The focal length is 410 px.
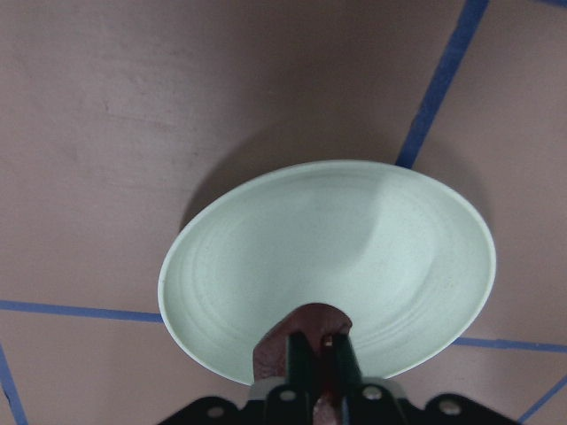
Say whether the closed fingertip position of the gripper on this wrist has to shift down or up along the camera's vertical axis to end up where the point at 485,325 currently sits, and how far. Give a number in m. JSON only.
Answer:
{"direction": "down", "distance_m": 0.042}

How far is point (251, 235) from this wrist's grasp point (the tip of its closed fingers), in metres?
0.118

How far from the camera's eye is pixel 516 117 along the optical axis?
24.9 centimetres

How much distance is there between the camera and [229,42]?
8.62 inches

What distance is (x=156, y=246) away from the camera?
291 mm

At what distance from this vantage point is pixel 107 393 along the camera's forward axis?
1.254ft

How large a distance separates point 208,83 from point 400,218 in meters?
0.142

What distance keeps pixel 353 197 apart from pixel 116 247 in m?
0.169

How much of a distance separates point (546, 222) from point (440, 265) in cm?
9.1

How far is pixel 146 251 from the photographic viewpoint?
0.294m

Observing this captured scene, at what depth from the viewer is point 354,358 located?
13.6cm

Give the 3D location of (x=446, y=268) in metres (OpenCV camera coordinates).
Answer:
(0.109, 0.039, 0.281)

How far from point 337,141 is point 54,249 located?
0.694 ft

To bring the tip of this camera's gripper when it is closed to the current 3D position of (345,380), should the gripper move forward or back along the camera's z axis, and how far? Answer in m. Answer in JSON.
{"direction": "back", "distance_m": 0.037}

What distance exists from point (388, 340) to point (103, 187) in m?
0.240

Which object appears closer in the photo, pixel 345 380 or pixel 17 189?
pixel 345 380

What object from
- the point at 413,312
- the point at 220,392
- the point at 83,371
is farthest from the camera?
the point at 220,392

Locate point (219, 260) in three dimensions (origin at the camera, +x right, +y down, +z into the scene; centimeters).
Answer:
(-4.6, 3.3, 27.5)

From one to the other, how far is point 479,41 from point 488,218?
0.426 ft

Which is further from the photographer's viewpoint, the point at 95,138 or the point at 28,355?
the point at 28,355

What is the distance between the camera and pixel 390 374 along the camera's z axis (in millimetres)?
333

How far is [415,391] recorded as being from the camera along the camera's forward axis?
411 mm

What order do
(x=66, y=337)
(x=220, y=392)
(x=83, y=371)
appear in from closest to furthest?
1. (x=66, y=337)
2. (x=83, y=371)
3. (x=220, y=392)

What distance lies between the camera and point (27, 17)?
20.6cm

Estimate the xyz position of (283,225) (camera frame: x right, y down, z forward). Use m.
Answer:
(-0.002, 0.009, 0.262)

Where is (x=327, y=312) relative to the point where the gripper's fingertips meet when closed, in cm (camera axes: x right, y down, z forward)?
(0.5, -1.6, 1.3)
